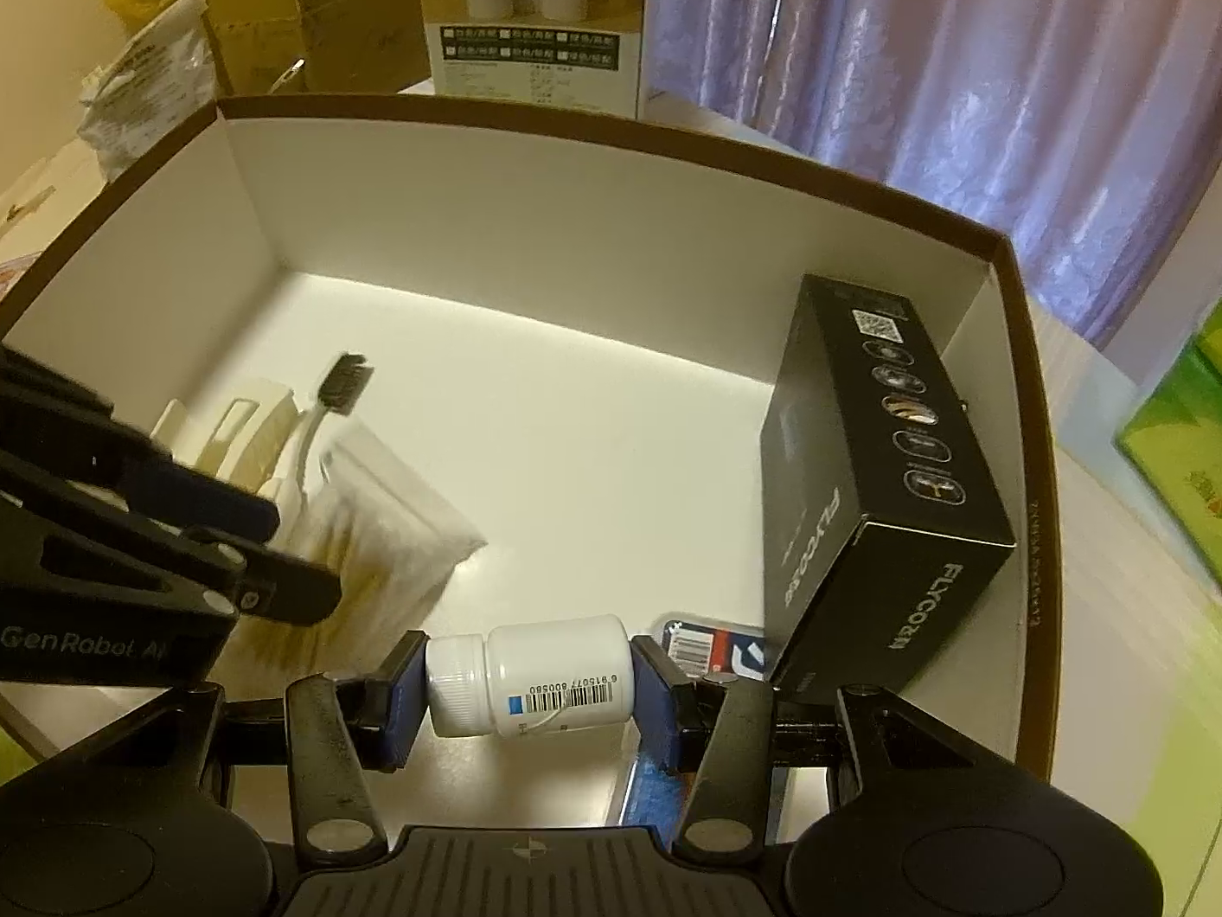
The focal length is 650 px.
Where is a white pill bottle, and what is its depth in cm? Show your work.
Position in the image: (531, 675)
Edges: (524, 624), (535, 733)
Size in the image = √((535 - 524)² + (733 - 624)²) = 110 px
Physical size ≈ 2.3 cm
Distance from the camera = focal length · physical size / size in the image = 650 · 2.3 / 110 = 13.6 cm
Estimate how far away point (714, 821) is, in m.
0.060
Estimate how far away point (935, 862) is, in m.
0.046
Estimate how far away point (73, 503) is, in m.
0.095
